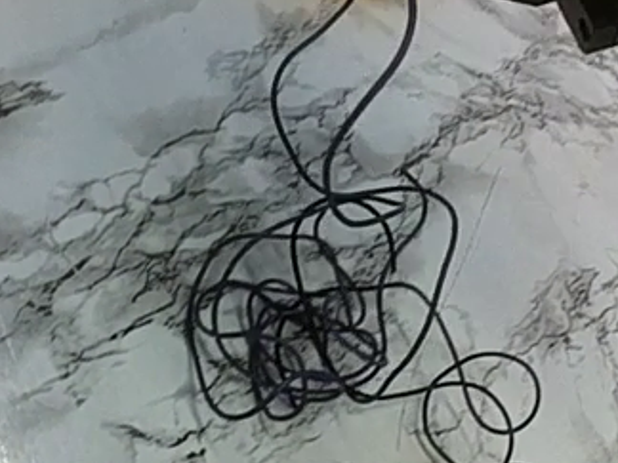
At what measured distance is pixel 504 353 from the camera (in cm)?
28.8

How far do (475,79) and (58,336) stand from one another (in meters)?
0.305

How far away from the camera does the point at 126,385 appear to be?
200 millimetres

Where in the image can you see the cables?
(306, 322)

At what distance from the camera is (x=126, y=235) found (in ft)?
0.744

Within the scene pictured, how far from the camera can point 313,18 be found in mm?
346

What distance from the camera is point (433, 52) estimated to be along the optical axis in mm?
389

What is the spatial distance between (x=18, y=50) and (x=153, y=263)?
0.360 feet

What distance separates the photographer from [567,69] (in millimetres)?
481

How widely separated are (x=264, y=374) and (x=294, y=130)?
4.72 inches

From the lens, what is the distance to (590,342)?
32.3 cm

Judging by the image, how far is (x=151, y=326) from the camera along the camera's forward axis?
0.214 m

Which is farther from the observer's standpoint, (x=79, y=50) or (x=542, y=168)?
(x=542, y=168)

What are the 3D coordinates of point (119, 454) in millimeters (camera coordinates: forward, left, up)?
(187, 59, -70)

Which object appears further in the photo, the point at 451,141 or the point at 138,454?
the point at 451,141

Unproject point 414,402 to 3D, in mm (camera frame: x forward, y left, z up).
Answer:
(250, -43, -69)

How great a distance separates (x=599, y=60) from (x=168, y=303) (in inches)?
18.68

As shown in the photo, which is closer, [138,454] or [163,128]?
[138,454]
